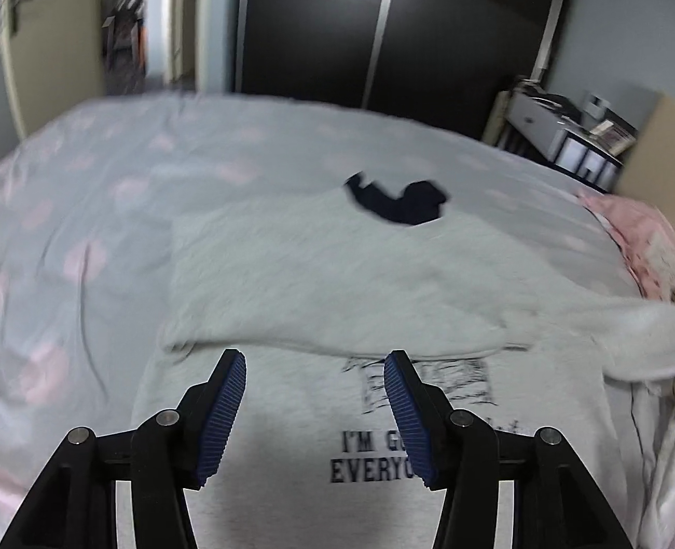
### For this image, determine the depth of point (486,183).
60.6 cm

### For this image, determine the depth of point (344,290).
31.4 cm

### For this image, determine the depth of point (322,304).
29.2 cm

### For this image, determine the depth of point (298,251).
32.6 cm

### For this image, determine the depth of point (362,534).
18.1 cm

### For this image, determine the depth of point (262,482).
19.8 cm

